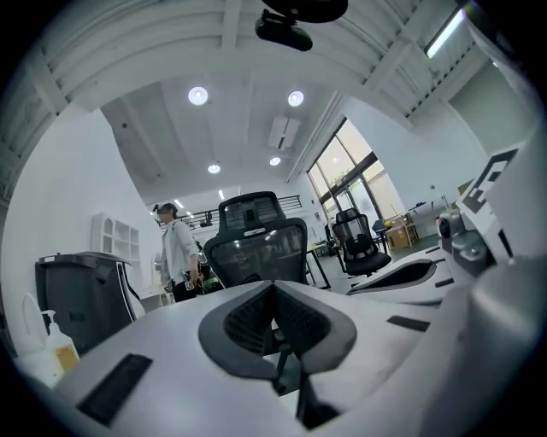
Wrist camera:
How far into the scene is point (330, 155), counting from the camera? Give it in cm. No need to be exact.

469

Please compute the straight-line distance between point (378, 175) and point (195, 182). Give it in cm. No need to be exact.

663

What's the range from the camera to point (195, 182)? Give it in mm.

4798

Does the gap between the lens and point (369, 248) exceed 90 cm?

yep

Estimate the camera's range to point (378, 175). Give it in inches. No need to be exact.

127

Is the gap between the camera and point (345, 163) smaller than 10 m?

yep

